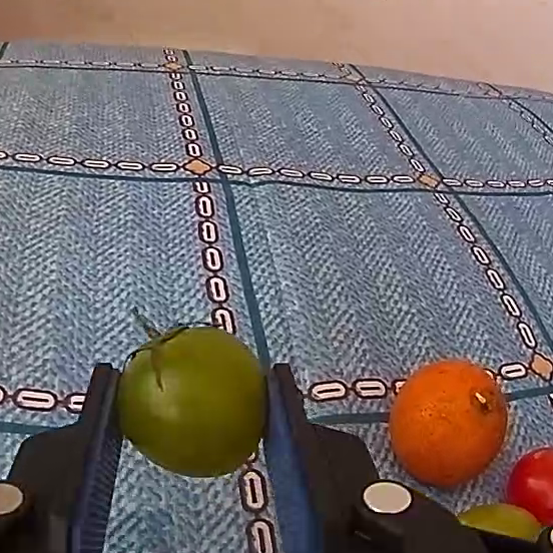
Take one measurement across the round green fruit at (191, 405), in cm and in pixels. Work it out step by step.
Real size ≈ 2.8 cm
Edges: (191, 328), (191, 476)
Size in the image = 476 - 328 = 148 px
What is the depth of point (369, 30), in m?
1.040
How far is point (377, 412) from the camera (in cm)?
19.2
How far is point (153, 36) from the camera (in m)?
1.032
